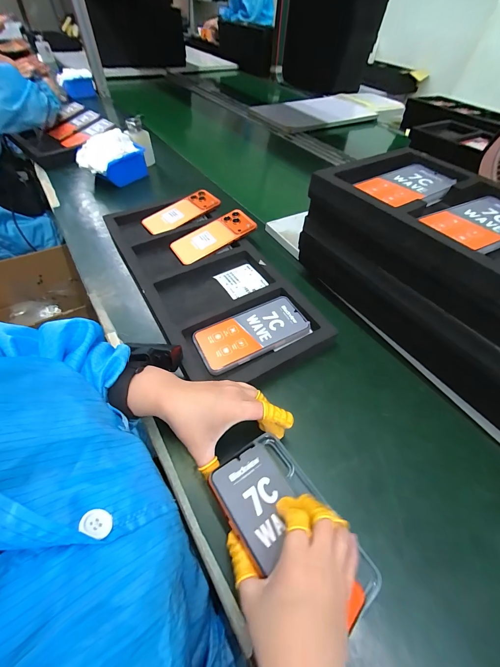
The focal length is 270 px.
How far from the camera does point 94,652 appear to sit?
0.475 ft

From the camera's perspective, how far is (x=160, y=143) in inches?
34.63

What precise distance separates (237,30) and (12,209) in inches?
62.08

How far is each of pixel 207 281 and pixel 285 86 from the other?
156.5 cm

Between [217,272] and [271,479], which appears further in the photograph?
[217,272]

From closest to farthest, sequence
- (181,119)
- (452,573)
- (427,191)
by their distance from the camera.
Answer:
(452,573) → (427,191) → (181,119)

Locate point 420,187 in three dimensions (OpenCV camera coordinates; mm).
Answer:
(240, -206, 387)

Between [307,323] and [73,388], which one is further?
[307,323]

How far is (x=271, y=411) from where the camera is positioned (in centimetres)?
28.6

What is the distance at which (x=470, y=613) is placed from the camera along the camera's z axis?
24.6 centimetres

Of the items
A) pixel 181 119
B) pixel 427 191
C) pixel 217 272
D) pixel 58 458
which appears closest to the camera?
pixel 58 458

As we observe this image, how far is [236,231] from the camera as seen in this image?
1.751ft

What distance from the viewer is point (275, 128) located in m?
1.006

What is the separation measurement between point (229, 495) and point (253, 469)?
37 mm

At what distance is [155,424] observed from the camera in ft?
1.137

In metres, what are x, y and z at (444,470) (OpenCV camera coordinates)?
(0.223, 0.157, 0.314)

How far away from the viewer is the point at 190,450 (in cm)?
27.8

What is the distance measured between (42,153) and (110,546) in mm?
981

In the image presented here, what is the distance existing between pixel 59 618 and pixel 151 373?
19.3 centimetres

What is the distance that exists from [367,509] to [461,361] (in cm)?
20.2

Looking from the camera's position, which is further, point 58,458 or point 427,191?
point 427,191

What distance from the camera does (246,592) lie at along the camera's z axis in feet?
0.701

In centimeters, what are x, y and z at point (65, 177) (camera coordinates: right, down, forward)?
(-48.7, -41.2, 72.3)
